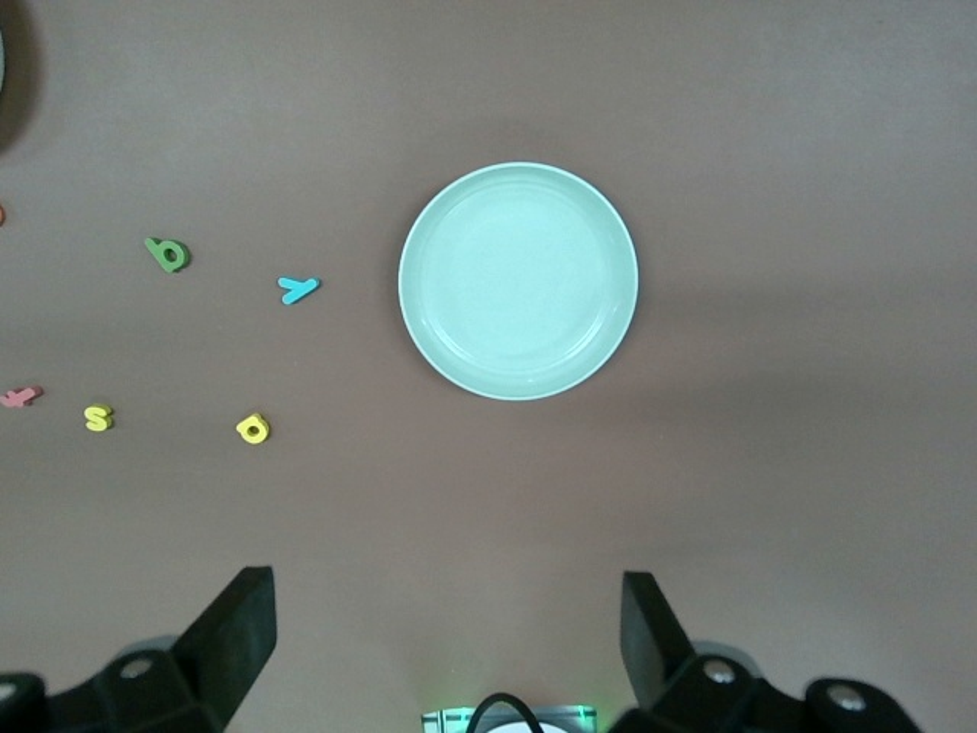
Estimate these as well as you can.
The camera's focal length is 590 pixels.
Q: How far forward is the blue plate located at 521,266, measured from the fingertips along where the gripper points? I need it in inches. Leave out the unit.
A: 14.0
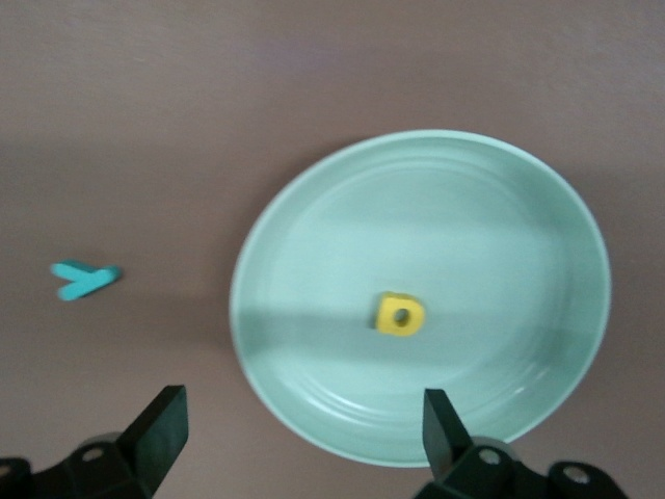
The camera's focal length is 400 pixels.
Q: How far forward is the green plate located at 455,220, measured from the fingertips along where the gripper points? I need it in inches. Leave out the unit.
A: 2.3
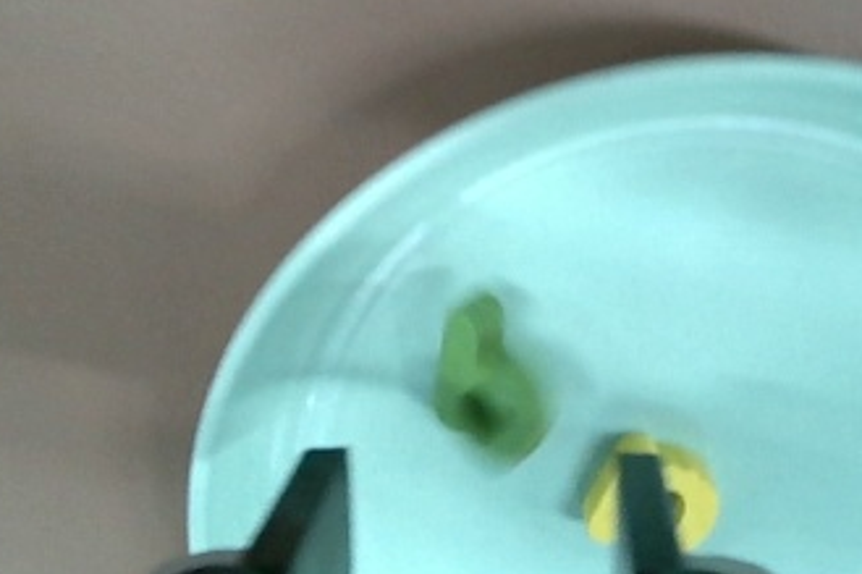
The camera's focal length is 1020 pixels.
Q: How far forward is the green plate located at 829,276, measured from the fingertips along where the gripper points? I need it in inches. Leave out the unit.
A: 1.6
